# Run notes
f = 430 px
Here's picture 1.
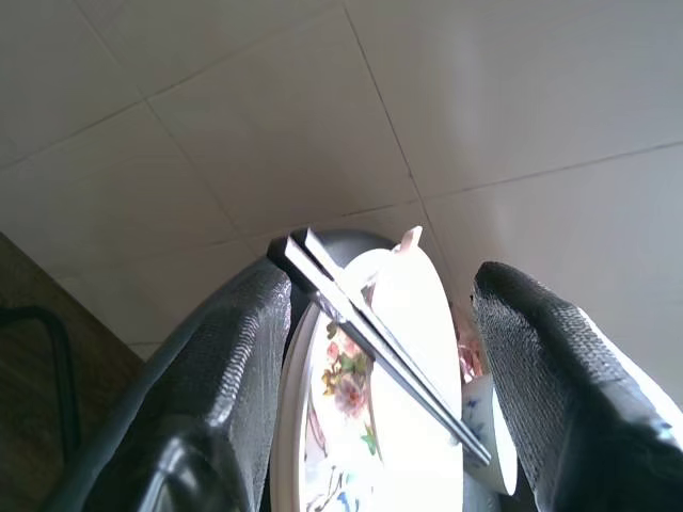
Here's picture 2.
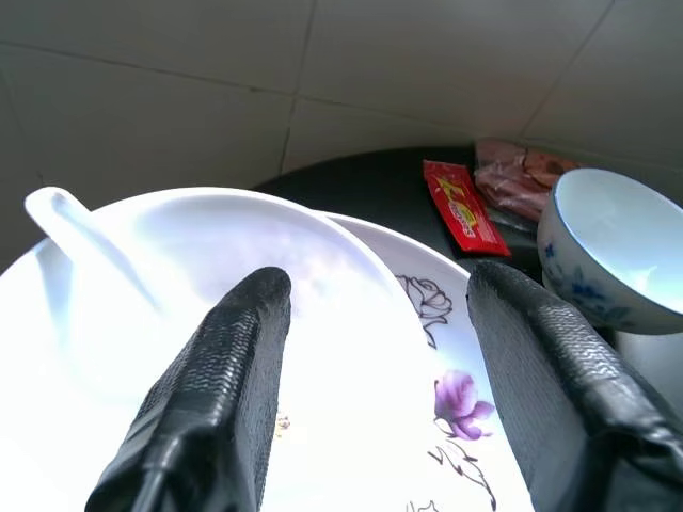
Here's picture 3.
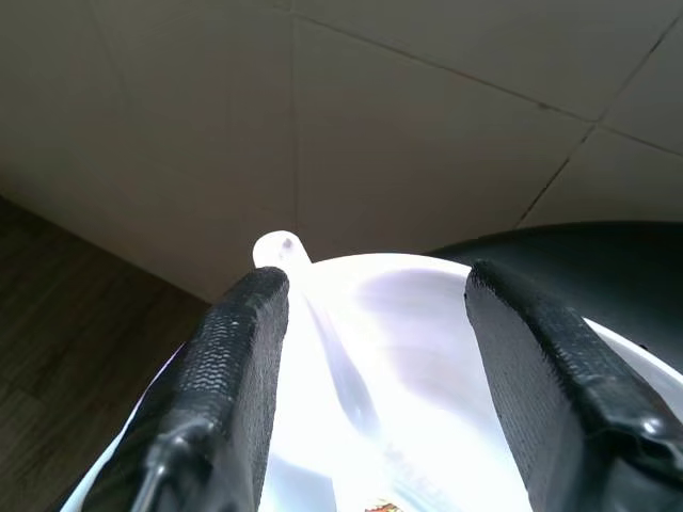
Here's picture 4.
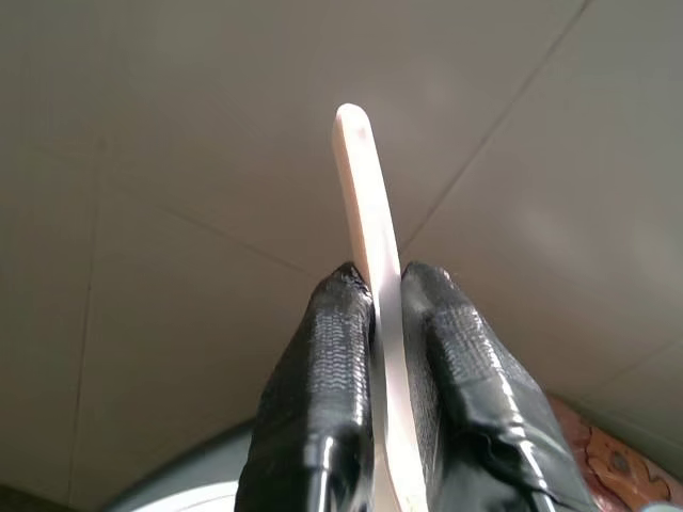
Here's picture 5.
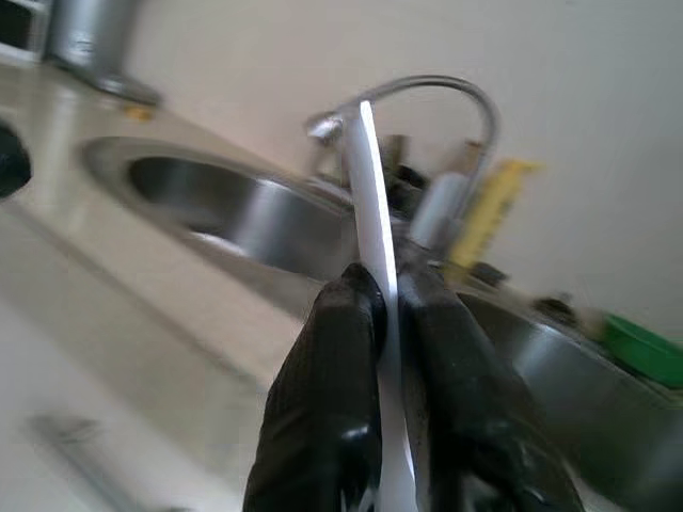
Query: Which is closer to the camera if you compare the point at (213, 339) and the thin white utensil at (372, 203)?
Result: the thin white utensil at (372, 203)
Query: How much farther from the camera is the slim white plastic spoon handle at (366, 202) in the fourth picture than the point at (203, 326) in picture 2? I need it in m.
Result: 0.029 m
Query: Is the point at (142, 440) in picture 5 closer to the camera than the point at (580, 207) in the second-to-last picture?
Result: nope
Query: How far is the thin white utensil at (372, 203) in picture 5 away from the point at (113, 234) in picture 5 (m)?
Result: 0.292 m
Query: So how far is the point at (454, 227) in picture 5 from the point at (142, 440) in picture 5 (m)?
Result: 0.519 m
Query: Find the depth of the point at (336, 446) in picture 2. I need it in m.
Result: 0.145 m
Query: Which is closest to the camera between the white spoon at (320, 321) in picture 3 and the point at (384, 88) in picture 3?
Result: the white spoon at (320, 321) in picture 3
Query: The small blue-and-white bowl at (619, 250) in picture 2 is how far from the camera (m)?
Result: 0.258 m
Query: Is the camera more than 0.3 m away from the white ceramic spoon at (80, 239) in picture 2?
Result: nope
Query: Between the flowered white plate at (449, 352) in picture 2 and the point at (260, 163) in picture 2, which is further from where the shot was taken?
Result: the point at (260, 163) in picture 2
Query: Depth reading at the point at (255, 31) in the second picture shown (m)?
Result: 0.273 m
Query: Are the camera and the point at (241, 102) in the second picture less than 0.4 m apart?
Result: yep
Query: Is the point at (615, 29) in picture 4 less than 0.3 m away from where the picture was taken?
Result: yep
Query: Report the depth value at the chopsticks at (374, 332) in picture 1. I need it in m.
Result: 0.181 m
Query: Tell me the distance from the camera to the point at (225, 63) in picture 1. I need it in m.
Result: 0.396 m
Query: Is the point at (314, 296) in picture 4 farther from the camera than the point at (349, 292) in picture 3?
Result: nope
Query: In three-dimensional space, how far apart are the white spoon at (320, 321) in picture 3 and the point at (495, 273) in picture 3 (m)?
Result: 0.073 m
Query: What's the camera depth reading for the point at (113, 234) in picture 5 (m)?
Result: 0.322 m
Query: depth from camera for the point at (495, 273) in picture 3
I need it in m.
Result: 0.094 m
